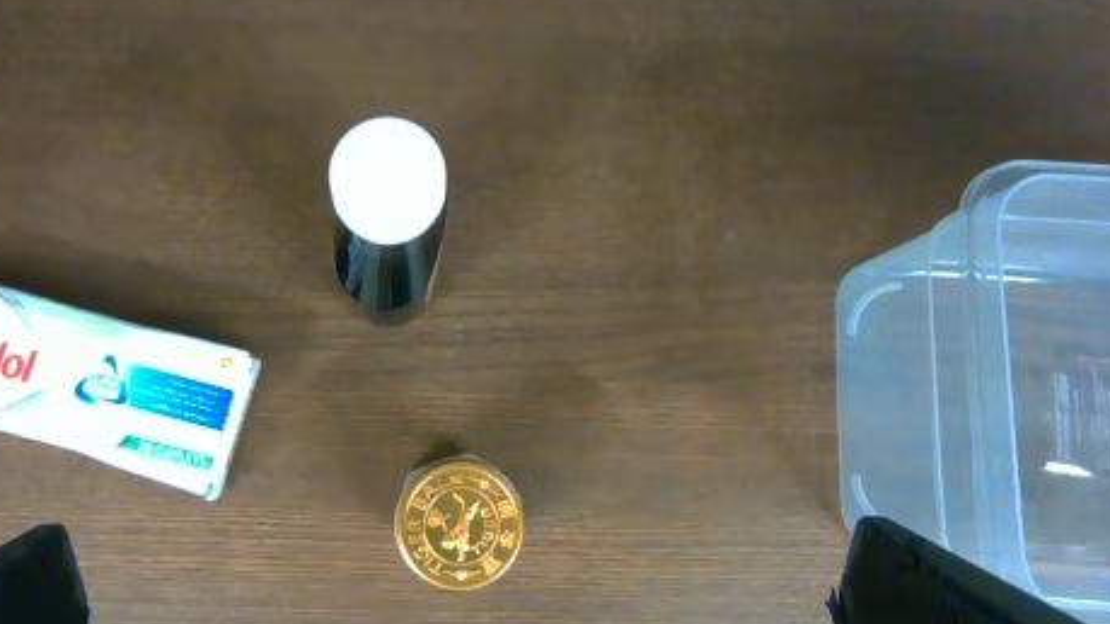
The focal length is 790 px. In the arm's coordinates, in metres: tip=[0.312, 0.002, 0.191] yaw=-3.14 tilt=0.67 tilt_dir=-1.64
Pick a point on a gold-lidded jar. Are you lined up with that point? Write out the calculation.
Gold-lidded jar: pixel (460, 523)
Going straight down, the gripper lands at: (436, 501)
Offset right in the picture: about 0.008 m
Offset up in the picture: about -0.007 m
Picture right, in the arm's axes = (cos(yaw), sin(yaw)) = (cos(-3.14), sin(-3.14)) = (-1.000, -0.002)
Picture up, in the arm's axes = (-sin(yaw), cos(yaw)) = (0.002, -1.000)
Move = offset right * picture right + offset up * picture up = 0.008 * (-1.000, -0.002) + (-0.007) * (0.002, -1.000) = (-0.008, 0.007) m
New position = tip + move = (0.312, 0.002) + (-0.008, 0.007) = (0.304, 0.009) m
Length of the move = sqrt((-0.008)^2 + 0.007^2) = 0.011 m
Lined up (within 0.02 m)? 0.011 < 0.02, so yes
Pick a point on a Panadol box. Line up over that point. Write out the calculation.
Panadol box: pixel (59, 376)
Going straight down, the gripper lands at: (436, 501)
Offset right in the picture: about -0.126 m
Offset up in the picture: about 0.038 m
Picture right, in the arm's axes = (cos(yaw), sin(yaw)) = (cos(-3.14), sin(-3.14)) = (-1.000, -0.002)
Picture up, in the arm's axes = (-sin(yaw), cos(yaw)) = (0.002, -1.000)
Move = offset right * picture right + offset up * picture up = -0.126 * (-1.000, -0.002) + 0.038 * (0.002, -1.000) = (0.126, -0.038) m
New position = tip + move = (0.312, 0.002) + (0.126, -0.038) = (0.438, -0.036) m
Length of the move = sqrt(0.126^2 + (-0.038)^2) = 0.132 m
Lined up before moving (within 0.02 m)? 0.132 >= 0.02, so no
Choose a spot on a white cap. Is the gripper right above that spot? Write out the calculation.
White cap: pixel (388, 214)
Going straight down, the gripper lands at: (436, 501)
Offset right in the picture: about -0.015 m
Offset up in the picture: about 0.074 m
Picture right, in the arm's axes = (cos(yaw), sin(yaw)) = (cos(-3.14), sin(-3.14)) = (-1.000, -0.002)
Picture up, in the arm's axes = (-sin(yaw), cos(yaw)) = (0.002, -1.000)
Move = offset right * picture right + offset up * picture up = -0.015 * (-1.000, -0.002) + 0.074 * (0.002, -1.000) = (0.015, -0.074) m
New position = tip + move = (0.312, 0.002) + (0.015, -0.074) = (0.327, -0.072) m
Length of the move = sqrt(0.015^2 + (-0.074)^2) = 0.076 m
Lined up (within 0.02 m)? 0.076 >= 0.02, so no
